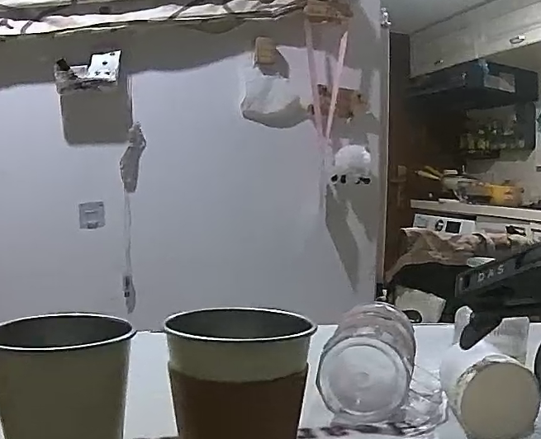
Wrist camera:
Prompt: Say whether point <433, 122> sits closer to the lens than point <176, 114> does. Write 1 for yes and 0 for no.
Response: 0

Prompt: Quick one: depth of point <60, 11>? Tell me briefly.
Response: Looks like 1.24 m.

Prompt: Which is further off, point <301, 280> or point <418, 394>? Tell me briefly.
Response: Point <301, 280>, I'd say.

Prompt: Distance between point <60, 11> and point <418, 394> please
Tell me briefly.
Response: They're about 1.11 m apart.

